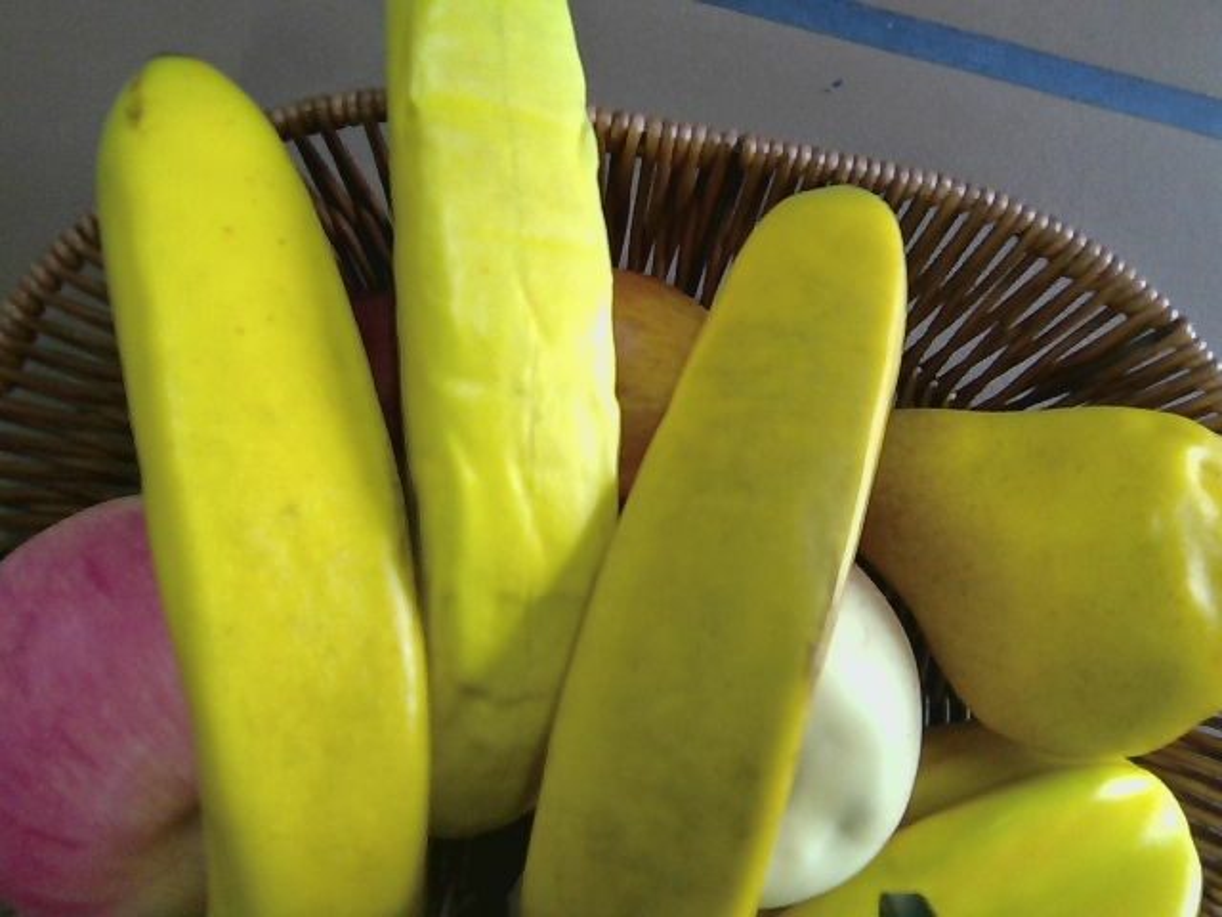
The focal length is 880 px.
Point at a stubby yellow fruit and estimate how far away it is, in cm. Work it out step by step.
Location: (1045, 539)
Edge pixels: (1041, 411), (1041, 747)
Apparent size = 747 - 411 = 336 px
True size: about 7.1 cm
Depth = focal length * true size / apparent size = 880 * 7.1 / 336 = 18.6 cm
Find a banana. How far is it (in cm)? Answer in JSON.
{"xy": [270, 478], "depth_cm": 13.3}
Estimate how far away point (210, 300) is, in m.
0.14
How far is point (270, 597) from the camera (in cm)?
13.0
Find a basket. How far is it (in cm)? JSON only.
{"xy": [1028, 316], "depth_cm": 21.1}
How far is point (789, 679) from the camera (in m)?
0.13
